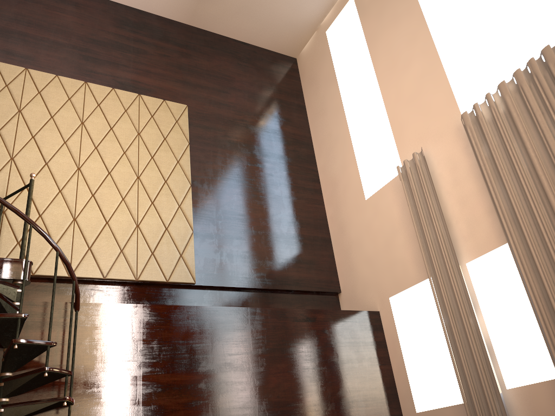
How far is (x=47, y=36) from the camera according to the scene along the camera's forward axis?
556cm

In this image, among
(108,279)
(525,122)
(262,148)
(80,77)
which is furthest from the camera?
(262,148)

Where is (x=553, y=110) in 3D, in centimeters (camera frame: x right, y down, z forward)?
(208, -74, 362)

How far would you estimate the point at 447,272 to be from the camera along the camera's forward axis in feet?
14.1

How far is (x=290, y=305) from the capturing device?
5481 millimetres

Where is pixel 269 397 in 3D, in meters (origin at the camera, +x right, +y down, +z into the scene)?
(-0.07, 1.64, 4.15)

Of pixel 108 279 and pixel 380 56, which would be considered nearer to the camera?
pixel 108 279

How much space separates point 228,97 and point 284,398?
3971 mm

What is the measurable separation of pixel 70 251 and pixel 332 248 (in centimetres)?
309

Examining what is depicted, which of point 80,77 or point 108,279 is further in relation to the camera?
point 80,77

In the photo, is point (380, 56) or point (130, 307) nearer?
point (130, 307)

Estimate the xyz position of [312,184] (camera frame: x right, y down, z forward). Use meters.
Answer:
(0.47, -0.31, 6.46)

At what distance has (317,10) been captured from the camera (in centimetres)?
685

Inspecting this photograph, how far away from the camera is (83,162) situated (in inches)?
197

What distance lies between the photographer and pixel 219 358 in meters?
4.11

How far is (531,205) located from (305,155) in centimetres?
345

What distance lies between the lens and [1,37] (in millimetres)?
5262

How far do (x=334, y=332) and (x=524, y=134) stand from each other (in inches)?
98.3

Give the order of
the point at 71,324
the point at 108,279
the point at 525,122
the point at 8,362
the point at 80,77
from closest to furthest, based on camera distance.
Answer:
the point at 8,362 < the point at 71,324 < the point at 525,122 < the point at 108,279 < the point at 80,77

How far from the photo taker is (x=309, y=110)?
7049 mm

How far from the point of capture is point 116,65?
19.1 ft

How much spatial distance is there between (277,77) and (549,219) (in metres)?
4.59

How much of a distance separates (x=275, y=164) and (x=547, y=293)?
3.66 meters
